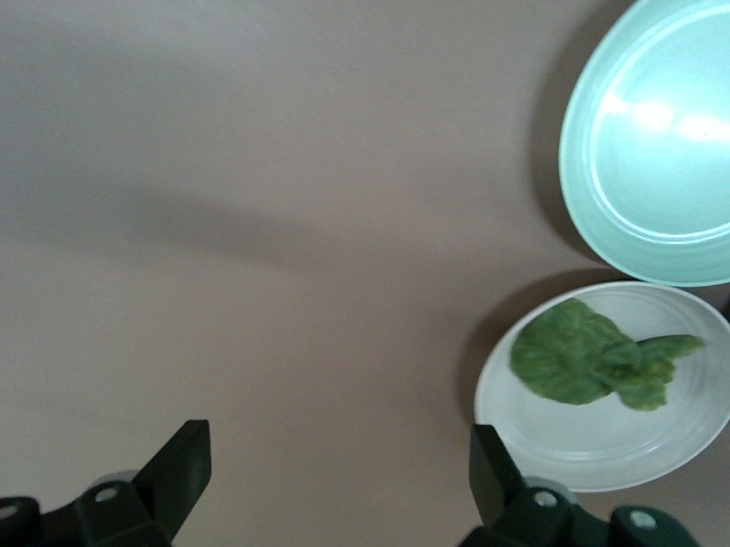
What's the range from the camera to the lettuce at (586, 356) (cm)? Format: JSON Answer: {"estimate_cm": 33.1}
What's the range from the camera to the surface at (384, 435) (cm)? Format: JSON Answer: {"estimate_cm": 40.1}
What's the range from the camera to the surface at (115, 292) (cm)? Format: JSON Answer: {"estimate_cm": 35.8}
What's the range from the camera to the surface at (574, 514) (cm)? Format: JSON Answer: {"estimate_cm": 10.1}
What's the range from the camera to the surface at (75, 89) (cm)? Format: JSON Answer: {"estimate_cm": 29.8}
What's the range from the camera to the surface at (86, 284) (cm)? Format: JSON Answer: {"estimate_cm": 35.6}
